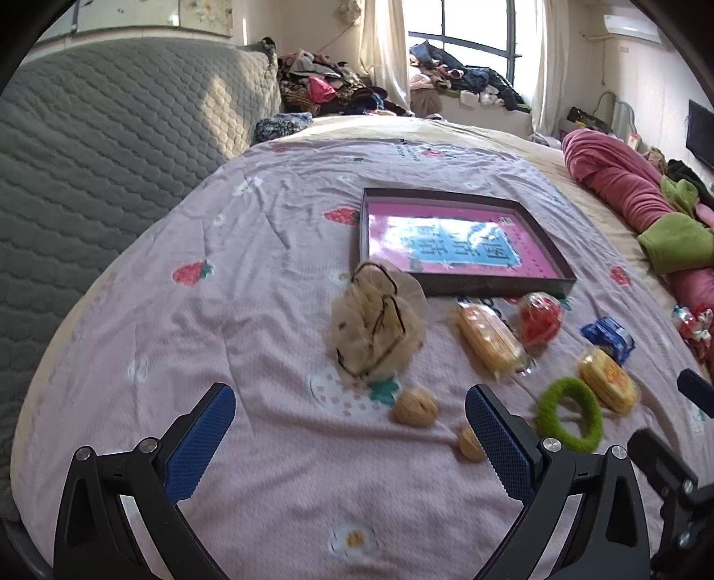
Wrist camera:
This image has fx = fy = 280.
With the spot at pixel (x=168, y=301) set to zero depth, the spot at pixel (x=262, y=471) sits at -0.123 m.
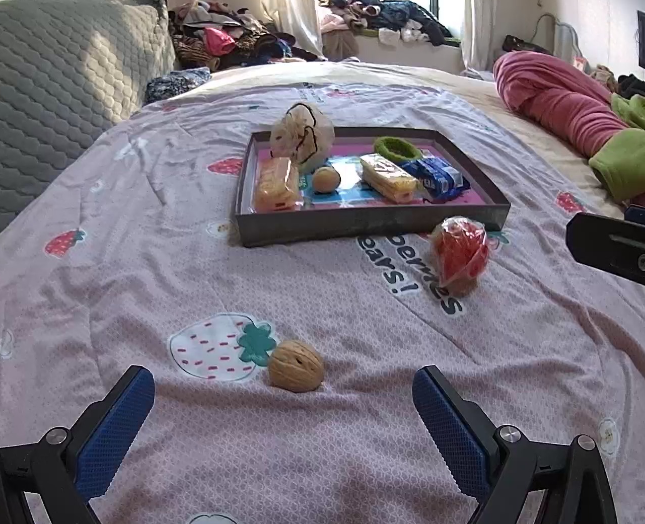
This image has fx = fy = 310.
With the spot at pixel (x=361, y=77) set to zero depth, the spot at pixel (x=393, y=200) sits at -0.683 m.
